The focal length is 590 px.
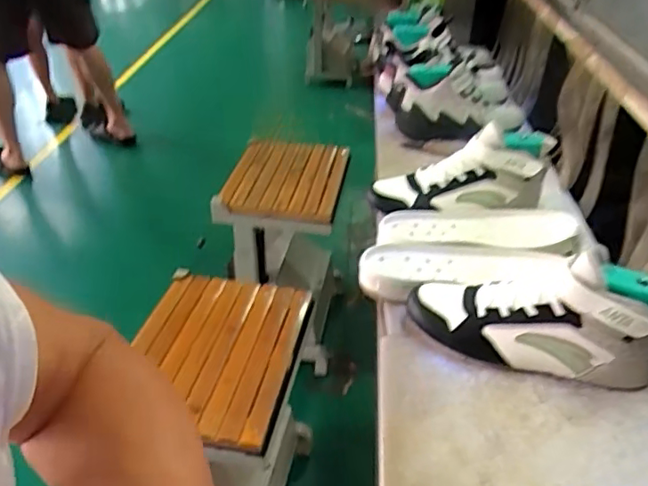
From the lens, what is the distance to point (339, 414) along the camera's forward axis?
1530mm

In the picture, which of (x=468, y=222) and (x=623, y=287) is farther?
(x=468, y=222)

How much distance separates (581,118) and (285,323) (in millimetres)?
613

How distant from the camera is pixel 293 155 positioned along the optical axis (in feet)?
5.44

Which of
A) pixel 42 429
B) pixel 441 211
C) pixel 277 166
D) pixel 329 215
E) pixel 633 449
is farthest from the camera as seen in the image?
pixel 277 166

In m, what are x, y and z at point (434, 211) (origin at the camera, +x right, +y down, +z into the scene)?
(0.160, -0.046, 0.855)

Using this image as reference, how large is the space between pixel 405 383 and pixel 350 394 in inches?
39.64

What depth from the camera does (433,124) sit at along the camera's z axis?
1.13 meters

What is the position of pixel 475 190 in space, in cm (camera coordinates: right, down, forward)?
(22.7, -7.8, 88.6)

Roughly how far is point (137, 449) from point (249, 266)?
53.58 inches

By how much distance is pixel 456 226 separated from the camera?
2.785 feet

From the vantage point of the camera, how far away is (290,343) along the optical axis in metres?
1.06

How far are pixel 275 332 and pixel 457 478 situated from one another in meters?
0.58

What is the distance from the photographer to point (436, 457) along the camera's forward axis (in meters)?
0.56

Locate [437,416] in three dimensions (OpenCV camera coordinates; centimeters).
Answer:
(11.4, 17.4, 59.7)

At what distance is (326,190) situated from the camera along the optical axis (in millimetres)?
1489

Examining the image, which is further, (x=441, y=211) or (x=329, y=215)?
(x=329, y=215)

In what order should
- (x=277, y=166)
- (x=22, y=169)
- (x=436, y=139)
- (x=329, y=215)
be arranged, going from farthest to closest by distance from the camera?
(x=22, y=169), (x=277, y=166), (x=329, y=215), (x=436, y=139)

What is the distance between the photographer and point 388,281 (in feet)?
2.37

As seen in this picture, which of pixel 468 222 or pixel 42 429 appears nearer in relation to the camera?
pixel 42 429

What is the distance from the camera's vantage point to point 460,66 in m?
1.09

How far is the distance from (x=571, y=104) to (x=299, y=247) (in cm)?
90.6

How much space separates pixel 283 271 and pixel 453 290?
3.366ft
